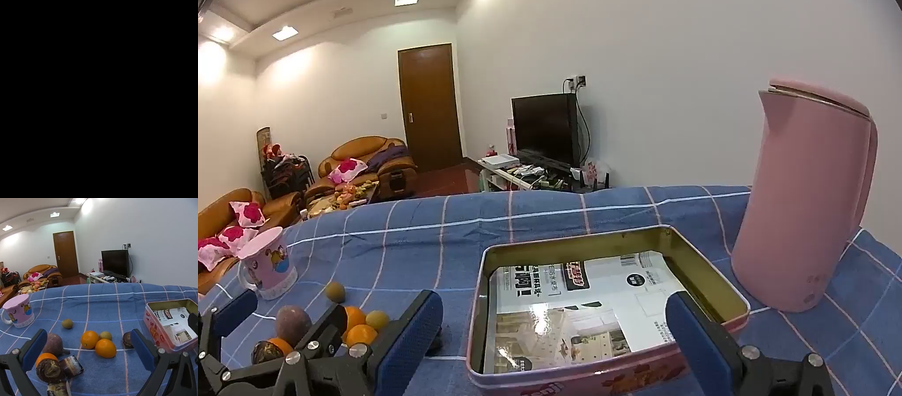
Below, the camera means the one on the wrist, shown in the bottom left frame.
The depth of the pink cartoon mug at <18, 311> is 21.9 centimeters.
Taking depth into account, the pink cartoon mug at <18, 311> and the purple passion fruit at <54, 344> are 17.6 centimeters apart.
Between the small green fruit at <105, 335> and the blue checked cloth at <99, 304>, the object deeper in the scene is the blue checked cloth.
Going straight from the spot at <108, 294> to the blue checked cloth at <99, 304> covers 4.1 centimeters.
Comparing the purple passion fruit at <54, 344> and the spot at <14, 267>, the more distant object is the spot at <14, 267>.
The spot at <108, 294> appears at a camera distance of 31.5 centimeters.
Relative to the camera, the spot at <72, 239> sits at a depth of 376.1 centimeters.
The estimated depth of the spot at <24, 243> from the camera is 282.0 centimeters.
